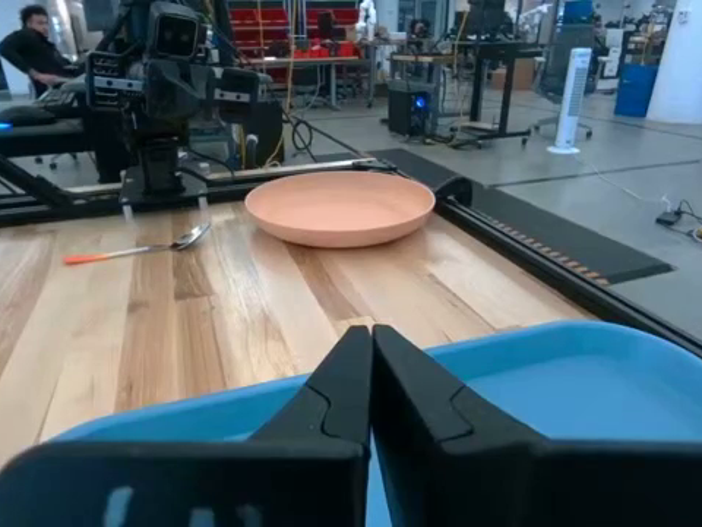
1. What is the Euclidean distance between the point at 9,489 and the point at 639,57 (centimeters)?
~657.2 cm
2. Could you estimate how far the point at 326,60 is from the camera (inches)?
Looks like 189.8 in.
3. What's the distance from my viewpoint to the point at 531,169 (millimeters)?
About 3963 mm from the camera.
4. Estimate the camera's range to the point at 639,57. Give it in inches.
It's roughly 210.7 in from the lens.
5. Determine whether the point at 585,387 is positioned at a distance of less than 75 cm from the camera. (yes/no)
yes
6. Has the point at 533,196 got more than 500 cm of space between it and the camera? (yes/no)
no
